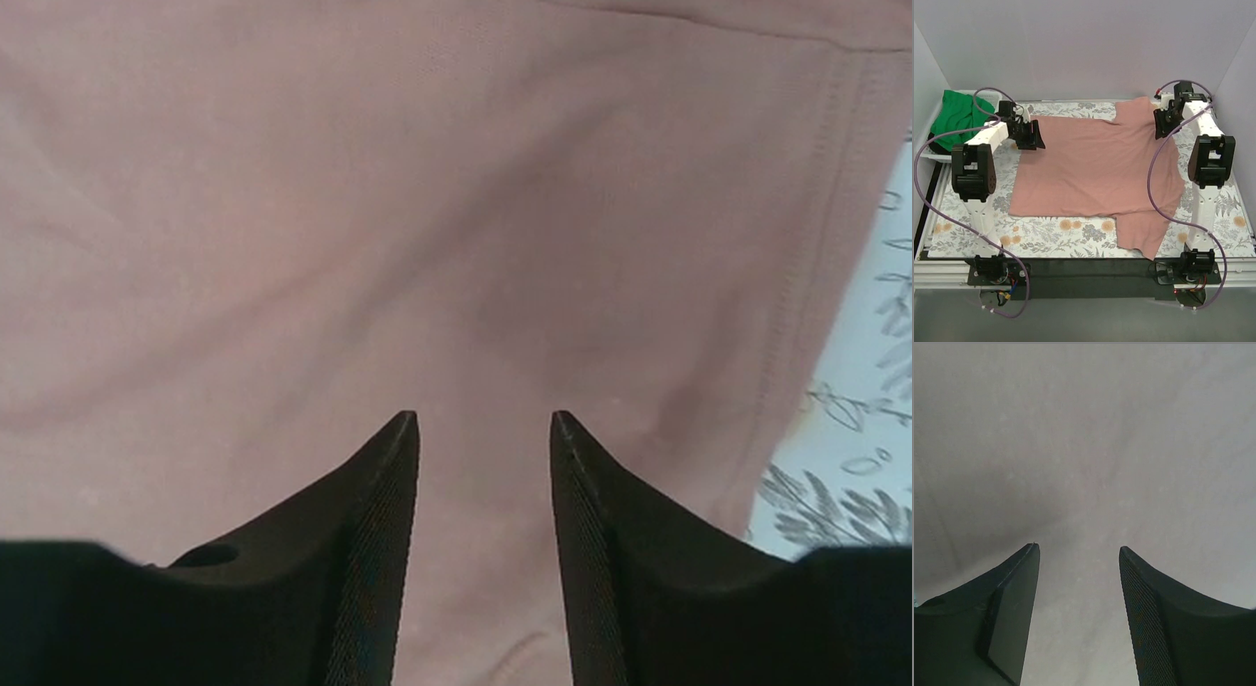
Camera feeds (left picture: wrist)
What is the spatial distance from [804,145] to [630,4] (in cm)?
4.8

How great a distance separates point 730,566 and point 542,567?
15.1cm

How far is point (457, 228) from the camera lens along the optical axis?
6.81 inches

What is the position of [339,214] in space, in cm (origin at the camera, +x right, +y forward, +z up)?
(-2.9, 17.9, 3.3)

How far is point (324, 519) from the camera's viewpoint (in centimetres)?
8.8

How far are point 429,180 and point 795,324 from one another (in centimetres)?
9.5

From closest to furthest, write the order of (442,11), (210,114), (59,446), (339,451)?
1. (442,11)
2. (210,114)
3. (339,451)
4. (59,446)

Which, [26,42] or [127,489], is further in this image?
[127,489]

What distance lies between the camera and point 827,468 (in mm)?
180

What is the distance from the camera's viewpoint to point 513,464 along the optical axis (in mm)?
200

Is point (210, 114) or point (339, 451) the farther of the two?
point (339, 451)

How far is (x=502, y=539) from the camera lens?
211 millimetres

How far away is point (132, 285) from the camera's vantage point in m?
0.201

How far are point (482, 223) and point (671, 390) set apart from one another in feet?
0.213

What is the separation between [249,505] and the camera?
0.227 meters

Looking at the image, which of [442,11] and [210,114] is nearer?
[442,11]

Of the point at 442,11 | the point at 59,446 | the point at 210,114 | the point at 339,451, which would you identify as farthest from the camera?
the point at 59,446

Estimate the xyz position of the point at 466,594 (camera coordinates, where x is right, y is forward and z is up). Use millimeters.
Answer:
(3, 224, -80)

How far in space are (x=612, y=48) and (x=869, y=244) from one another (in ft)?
0.242

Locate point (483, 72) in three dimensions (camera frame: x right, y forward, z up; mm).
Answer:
(6, 156, 61)

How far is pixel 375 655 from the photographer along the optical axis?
93 mm

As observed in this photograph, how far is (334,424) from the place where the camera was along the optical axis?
20.7cm
